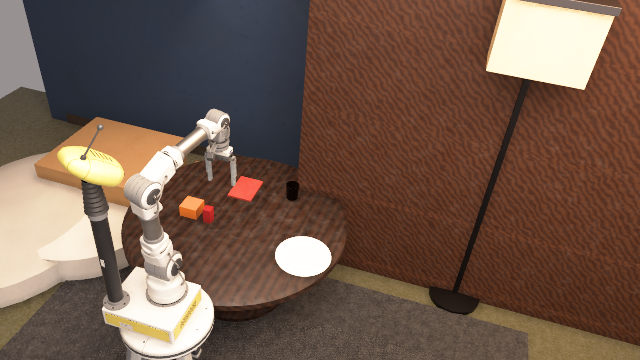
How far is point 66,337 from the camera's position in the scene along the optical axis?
2.556 metres

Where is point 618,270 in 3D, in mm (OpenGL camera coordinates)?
(1442, -437, -2581)

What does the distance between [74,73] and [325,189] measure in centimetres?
217.8

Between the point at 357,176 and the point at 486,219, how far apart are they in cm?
67.0

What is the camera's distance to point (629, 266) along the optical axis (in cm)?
255.1

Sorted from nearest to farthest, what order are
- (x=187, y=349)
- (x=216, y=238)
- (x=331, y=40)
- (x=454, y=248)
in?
(x=187, y=349)
(x=331, y=40)
(x=216, y=238)
(x=454, y=248)

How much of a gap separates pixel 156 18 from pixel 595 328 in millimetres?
3109

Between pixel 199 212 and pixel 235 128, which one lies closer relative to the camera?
pixel 199 212

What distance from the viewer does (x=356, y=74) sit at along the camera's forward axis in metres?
2.403

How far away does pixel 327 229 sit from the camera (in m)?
2.638

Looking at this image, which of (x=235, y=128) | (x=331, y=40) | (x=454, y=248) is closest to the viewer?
(x=331, y=40)

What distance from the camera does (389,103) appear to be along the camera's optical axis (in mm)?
2436

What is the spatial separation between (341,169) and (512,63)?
102.1 cm

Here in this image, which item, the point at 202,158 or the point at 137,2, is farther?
the point at 202,158

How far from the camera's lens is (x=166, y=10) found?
330.0cm

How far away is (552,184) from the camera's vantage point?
242.7cm

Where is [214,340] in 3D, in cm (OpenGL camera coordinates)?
(-51.5, -78.4, -260.9)

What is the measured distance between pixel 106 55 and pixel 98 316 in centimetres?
183.5

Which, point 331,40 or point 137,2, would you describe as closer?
point 331,40

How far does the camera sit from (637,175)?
2.288 metres

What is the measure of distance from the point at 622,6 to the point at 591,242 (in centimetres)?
111.6

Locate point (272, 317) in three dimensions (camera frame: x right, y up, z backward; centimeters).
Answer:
(-24.4, -70.7, -274.8)

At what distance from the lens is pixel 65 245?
9.209ft
